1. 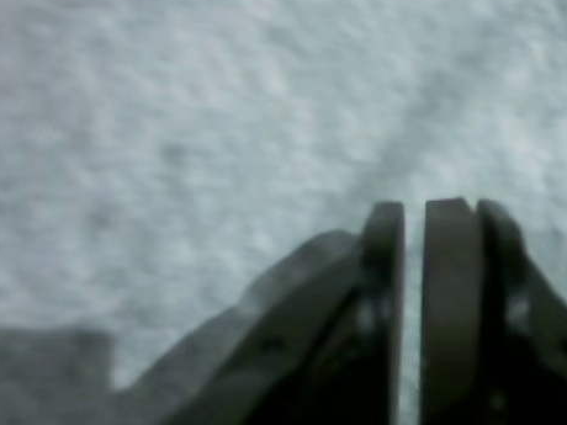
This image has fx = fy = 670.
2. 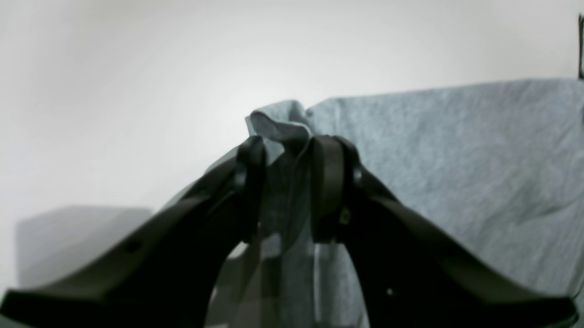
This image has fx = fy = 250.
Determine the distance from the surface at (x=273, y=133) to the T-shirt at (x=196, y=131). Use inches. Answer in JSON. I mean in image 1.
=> {"value_in": 0.6}
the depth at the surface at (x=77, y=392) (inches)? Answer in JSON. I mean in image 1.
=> {"value_in": 5.7}
